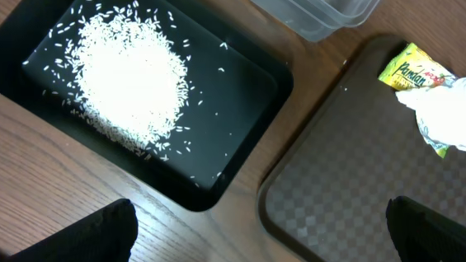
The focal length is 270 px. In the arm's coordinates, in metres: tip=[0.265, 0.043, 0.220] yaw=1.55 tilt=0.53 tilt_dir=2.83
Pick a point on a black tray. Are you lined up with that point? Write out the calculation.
Black tray: at (242, 93)
Where the gripper would land: (227, 154)
Offset right in the image: about 0.016 m
Offset up in the image: about 0.073 m
Image right, in the arm's axes = (cos(yaw), sin(yaw)) = (cos(1.55), sin(1.55)) = (0.021, 1.000)
Image up, in the arm's axes = (-sin(yaw), cos(yaw)) = (-1.000, 0.021)
Move = offset right * image right + offset up * image up = 0.016 * (0.021, 1.000) + 0.073 * (-1.000, 0.021) = (-0.073, 0.018) m
Goal = tip + move = (0.265, 0.043) + (-0.073, 0.018) = (0.192, 0.061) m
Distance to move = sqrt((-0.073)^2 + 0.018^2) = 0.075 m
Lined up (within 0.02 m)? 0.075 >= 0.02, so no
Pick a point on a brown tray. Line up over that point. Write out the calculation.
Brown tray: at (360, 161)
Where the gripper would land: (227, 154)
Offset right in the image: about 0.167 m
Offset up in the image: about -0.009 m
Image right, in the arm's axes = (cos(yaw), sin(yaw)) = (cos(1.55), sin(1.55)) = (0.021, 1.000)
Image up, in the arm's axes = (-sin(yaw), cos(yaw)) = (-1.000, 0.021)
Move = offset right * image right + offset up * image up = 0.167 * (0.021, 1.000) + (-0.009) * (-1.000, 0.021) = (0.013, 0.167) m
Goal = tip + move = (0.265, 0.043) + (0.013, 0.167) = (0.278, 0.210) m
Distance to move = sqrt(0.013^2 + 0.167^2) = 0.168 m
Lined up before the move (within 0.02 m)? 0.168 >= 0.02, so no
